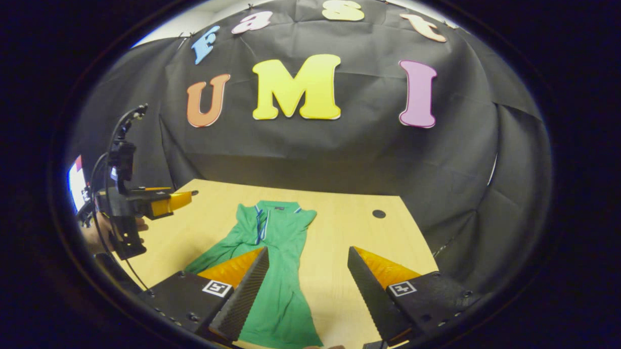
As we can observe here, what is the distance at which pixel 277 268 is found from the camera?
32.9 cm

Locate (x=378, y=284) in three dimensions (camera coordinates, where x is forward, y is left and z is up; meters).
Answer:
(0.072, -0.043, -0.078)

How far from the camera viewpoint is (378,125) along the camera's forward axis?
1.713ft

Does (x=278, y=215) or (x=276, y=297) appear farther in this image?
(x=278, y=215)

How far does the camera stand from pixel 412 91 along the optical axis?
42.7cm

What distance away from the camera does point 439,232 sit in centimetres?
57.3

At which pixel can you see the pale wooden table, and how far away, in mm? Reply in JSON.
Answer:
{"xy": [338, 231], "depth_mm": 480}

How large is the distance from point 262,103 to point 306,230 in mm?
564

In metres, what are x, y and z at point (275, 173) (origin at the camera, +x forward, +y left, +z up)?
(0.701, 0.152, 0.003)

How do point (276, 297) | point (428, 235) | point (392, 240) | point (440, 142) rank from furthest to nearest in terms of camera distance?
point (428, 235)
point (440, 142)
point (392, 240)
point (276, 297)

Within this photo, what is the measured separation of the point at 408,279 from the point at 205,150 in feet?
2.933

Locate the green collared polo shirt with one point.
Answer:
[272, 266]

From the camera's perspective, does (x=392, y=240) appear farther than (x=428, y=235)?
No

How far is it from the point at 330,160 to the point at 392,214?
34.4cm

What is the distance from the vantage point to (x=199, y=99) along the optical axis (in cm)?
59.9

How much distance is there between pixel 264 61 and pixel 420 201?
3.224ft

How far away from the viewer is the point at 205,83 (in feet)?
1.862

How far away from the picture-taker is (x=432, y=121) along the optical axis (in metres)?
0.458

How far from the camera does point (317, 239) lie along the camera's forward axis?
0.445m
